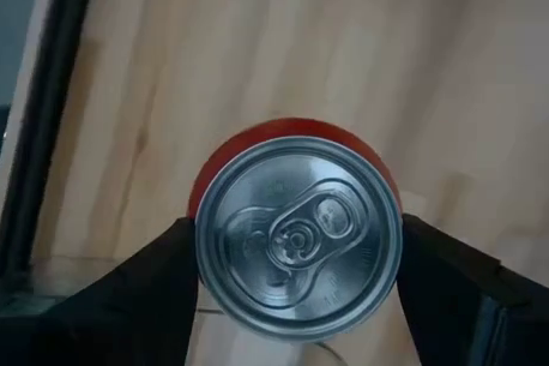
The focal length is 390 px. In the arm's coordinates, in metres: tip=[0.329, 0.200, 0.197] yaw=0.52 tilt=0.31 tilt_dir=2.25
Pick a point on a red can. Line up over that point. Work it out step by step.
Red can: pixel (297, 244)
Going straight down, the gripper lands at: (285, 237)
Offset right in the image ≈ 0.003 m
Offset up in the image ≈ 0.001 m
Image right, in the arm's axes = (cos(yaw), sin(yaw)) = (cos(0.52), sin(0.52)) = (0.868, 0.497)
Image up, in the arm's axes = (-sin(yaw), cos(yaw)) = (-0.497, 0.868)
Move = offset right × image right + offset up × image up = 0.003 × (0.868, 0.497) + 0.001 × (-0.497, 0.868) = (0.002, 0.002) m
Target = tip + move = (0.329, 0.200) + (0.002, 0.002) = (0.331, 0.202) m
Length of the move = √(0.002² + 0.002²) = 0.003 m
Lined up before moving (within 0.02 m)? 0.003 < 0.02, so yes
